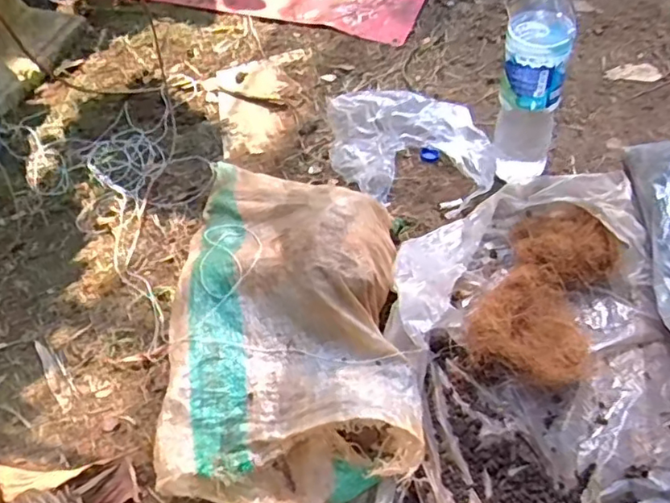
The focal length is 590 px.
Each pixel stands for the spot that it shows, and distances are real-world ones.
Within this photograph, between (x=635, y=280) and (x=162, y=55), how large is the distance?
3.148 ft

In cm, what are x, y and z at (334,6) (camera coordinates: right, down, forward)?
(-0.1, -52.1, 125.8)

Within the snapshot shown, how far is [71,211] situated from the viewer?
952mm

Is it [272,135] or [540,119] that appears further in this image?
[272,135]

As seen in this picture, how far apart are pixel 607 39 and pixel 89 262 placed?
40.17 inches

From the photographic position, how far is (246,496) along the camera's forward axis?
25.35 inches

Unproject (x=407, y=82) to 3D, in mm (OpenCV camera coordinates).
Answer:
(136, -315, 1104)

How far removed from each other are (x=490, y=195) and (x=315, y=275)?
0.36 m

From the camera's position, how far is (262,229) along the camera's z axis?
0.79 m

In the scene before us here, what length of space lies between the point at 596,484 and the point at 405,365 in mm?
244

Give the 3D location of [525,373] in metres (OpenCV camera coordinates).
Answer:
(0.218, 0.140, 0.675)

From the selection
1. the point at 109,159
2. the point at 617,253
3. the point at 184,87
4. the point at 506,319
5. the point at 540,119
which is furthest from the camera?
the point at 184,87

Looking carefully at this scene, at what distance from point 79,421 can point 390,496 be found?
393 mm

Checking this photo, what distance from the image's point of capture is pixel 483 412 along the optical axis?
71.4 centimetres

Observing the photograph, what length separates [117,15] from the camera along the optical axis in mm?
1283

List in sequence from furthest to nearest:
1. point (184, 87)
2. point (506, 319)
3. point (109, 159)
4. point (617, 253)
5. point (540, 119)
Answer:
point (184, 87), point (109, 159), point (540, 119), point (617, 253), point (506, 319)

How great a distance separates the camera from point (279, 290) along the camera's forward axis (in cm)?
72.7

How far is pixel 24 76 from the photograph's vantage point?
1142 millimetres

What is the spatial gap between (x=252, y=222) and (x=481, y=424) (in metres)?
0.39

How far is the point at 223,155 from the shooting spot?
1007 mm

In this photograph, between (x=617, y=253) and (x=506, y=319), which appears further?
(x=617, y=253)

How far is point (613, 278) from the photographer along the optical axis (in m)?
0.79

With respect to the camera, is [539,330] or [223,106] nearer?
[539,330]
